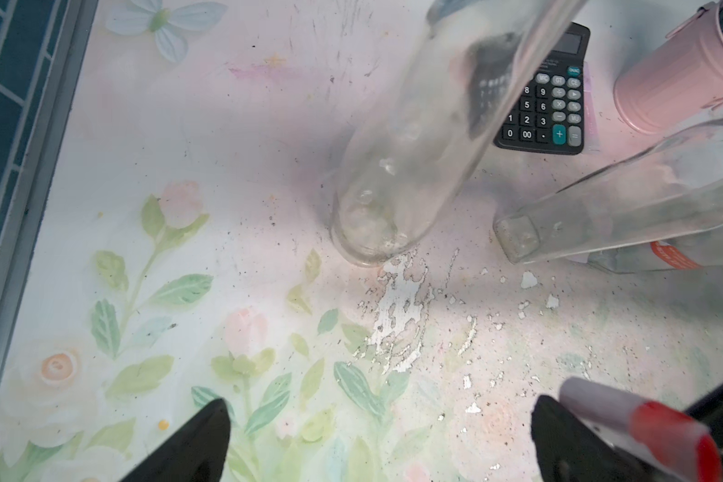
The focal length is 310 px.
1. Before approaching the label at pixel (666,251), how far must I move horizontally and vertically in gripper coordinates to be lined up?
Right: 25.6 centimeters, down: 5.4 centimeters.
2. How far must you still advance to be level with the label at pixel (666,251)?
Approx. 17.3 centimeters.
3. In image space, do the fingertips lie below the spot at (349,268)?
Yes.
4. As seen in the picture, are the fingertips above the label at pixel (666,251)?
No.
